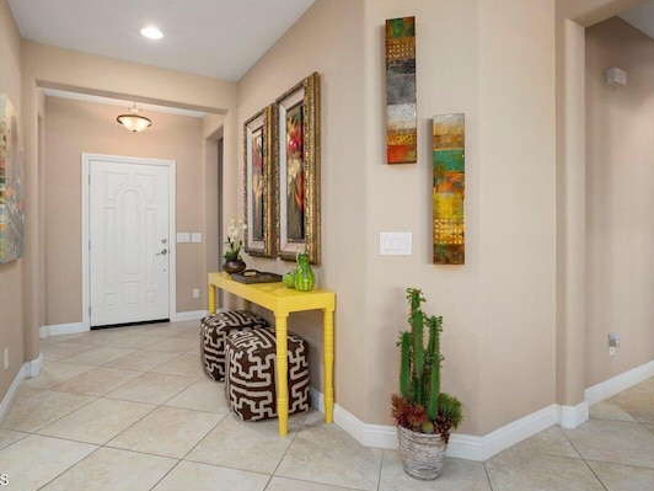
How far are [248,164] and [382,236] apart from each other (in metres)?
1.91

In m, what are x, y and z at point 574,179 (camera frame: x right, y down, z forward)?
(1.41, -0.38, 2.28)

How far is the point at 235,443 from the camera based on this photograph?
7.01 feet

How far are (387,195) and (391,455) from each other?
135cm

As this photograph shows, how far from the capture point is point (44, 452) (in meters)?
2.02

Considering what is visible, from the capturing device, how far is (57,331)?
4351 mm

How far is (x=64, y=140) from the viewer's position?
4.33 metres

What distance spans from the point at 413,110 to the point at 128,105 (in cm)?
388

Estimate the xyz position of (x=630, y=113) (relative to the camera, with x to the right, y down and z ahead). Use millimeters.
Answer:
(2237, -973, 2975)

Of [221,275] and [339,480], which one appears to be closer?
[339,480]

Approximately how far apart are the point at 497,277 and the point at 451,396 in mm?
660

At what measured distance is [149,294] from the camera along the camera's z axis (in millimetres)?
4881

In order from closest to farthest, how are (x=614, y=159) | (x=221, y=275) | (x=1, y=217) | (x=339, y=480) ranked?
(x=339, y=480), (x=1, y=217), (x=614, y=159), (x=221, y=275)

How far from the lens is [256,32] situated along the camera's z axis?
9.79ft

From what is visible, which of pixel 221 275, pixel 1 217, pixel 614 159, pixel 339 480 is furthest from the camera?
pixel 221 275

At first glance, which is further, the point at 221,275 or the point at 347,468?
the point at 221,275

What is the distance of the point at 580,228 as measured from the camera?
2.33 meters

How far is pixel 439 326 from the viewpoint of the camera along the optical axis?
1871 mm

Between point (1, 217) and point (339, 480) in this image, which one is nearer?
point (339, 480)

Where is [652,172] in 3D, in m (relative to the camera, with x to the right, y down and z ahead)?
(2.55, -0.57, 3.17)

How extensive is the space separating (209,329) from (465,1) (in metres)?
2.73

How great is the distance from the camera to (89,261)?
450 cm

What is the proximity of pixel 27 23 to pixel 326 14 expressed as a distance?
7.22 ft
